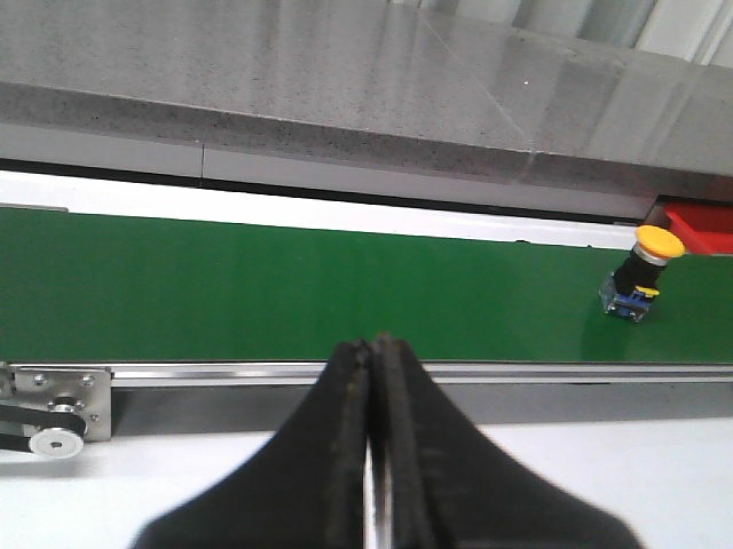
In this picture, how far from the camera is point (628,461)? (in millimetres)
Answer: Approx. 439 millimetres.
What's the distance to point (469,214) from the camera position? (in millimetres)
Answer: Approx. 695 millimetres.
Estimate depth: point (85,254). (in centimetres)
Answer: Approx. 40.0 centimetres.
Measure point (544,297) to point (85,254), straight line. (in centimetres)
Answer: Approx. 35.5 centimetres.
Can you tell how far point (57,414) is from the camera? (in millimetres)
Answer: Approx. 320 millimetres.
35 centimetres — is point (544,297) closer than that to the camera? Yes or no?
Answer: No.
